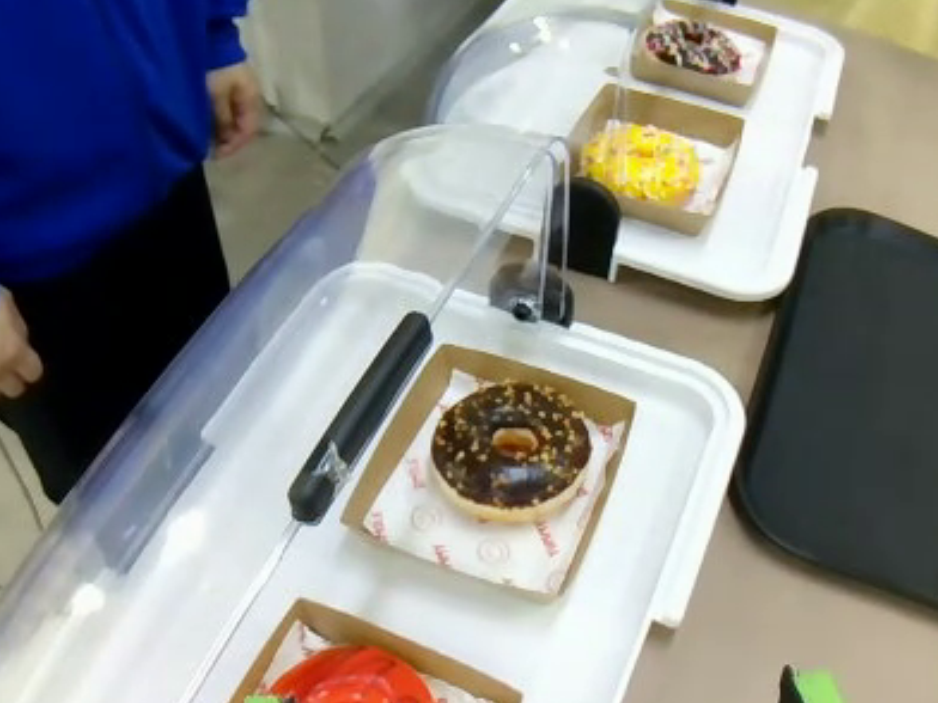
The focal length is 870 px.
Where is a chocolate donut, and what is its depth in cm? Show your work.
Position in the image: (513, 443)
Edges: (431, 451), (589, 451)
Size in the image = 589 − 431 = 158 px
Physical size ≈ 9.2 cm
Depth = focal length × physical size ÷ size in the image = 870 × 9.2 ÷ 158 = 50.7 cm
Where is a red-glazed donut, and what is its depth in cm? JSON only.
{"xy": [343, 682], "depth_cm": 41.1}
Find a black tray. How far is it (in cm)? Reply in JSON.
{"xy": [917, 460], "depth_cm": 53.3}
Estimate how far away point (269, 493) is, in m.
0.518
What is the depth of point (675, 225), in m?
0.633
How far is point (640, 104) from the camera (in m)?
0.727
